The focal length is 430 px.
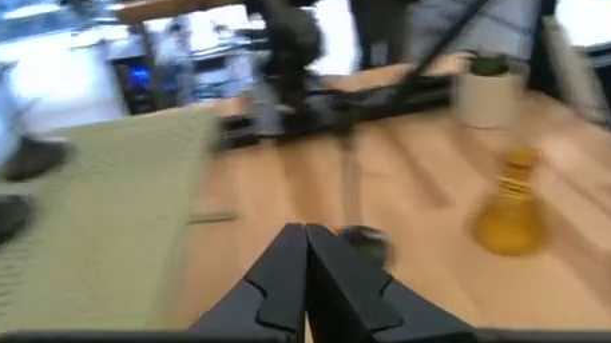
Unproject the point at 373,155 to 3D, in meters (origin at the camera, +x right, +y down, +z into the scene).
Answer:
(0.093, -0.022, 0.611)

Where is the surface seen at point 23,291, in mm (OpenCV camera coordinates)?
(-182, 78, 262)

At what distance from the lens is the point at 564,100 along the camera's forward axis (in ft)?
2.21

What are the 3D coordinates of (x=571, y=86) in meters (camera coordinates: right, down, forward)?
(0.369, -0.120, 0.635)

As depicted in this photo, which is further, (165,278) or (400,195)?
(400,195)

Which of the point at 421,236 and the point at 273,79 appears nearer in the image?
the point at 421,236

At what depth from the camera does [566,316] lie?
37.3cm

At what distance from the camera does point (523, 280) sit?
0.41 meters

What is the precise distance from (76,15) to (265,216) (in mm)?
4172

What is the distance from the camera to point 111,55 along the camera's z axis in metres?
2.39

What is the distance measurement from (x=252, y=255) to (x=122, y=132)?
0.19 metres

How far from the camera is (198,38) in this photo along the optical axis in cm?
317.5

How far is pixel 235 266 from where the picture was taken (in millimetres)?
460

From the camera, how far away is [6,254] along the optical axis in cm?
29.5

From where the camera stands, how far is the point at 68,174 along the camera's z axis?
1.236ft

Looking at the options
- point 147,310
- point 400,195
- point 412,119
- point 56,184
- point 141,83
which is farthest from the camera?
point 141,83

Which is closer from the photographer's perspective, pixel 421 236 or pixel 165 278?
pixel 165 278

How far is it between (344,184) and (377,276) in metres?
0.49

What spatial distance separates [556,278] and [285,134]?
0.39 metres

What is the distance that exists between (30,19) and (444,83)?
4302 mm

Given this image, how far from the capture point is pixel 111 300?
250 mm

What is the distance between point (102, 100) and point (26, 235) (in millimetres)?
3084

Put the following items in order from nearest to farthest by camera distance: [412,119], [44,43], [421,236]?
[421,236], [412,119], [44,43]
